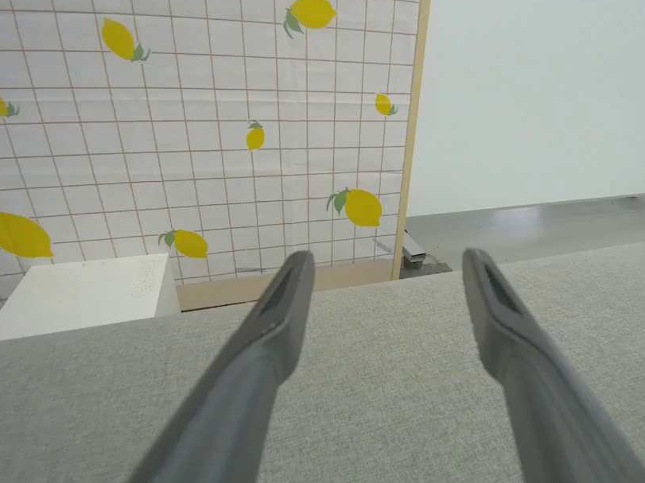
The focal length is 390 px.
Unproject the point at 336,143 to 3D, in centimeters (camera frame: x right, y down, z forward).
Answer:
(2.6, -18.8, 74.4)

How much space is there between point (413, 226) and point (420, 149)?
25.3 cm

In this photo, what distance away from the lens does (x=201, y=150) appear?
700mm

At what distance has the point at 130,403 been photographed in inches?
8.49

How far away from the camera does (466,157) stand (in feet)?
3.363

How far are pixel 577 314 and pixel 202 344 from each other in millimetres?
268

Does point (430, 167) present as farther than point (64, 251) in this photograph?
Yes

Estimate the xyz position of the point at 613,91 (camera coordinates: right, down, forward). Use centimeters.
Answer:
(84.3, -43.9, 102.6)

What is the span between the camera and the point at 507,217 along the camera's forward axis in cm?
127.4

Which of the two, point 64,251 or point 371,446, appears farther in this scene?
point 64,251

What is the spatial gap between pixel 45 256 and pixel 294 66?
1.782ft

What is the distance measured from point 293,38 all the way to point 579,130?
0.908 meters

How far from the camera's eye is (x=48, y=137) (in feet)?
2.104

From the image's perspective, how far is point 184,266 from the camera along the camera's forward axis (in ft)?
2.626

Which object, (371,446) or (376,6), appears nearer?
(371,446)

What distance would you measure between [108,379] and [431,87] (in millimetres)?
893

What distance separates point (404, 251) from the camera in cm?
94.1

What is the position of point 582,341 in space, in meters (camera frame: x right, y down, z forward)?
(0.175, 0.068, 0.245)

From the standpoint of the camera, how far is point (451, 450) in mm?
181

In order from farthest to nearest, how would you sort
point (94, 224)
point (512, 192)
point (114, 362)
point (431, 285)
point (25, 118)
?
point (512, 192) > point (94, 224) > point (25, 118) > point (431, 285) > point (114, 362)

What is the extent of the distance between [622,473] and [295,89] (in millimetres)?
702

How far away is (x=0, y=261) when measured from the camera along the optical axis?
0.719m

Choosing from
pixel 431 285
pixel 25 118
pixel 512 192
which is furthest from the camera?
pixel 512 192
